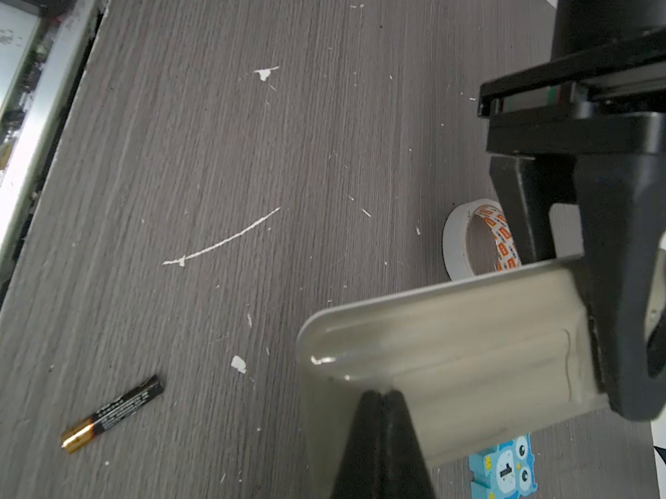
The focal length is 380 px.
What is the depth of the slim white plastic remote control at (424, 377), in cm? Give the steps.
Real size ≈ 8.6 cm
Edge pixels: (301, 406), (591, 340)
Size in pixels = √((591 − 301)² + (406 − 340)²) = 297 px
Depth = focal length × real size / size in pixels = 380 × 8.6 / 297 = 11.0 cm
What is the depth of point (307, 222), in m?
0.284
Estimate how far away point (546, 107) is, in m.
0.118
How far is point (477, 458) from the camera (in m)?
0.319
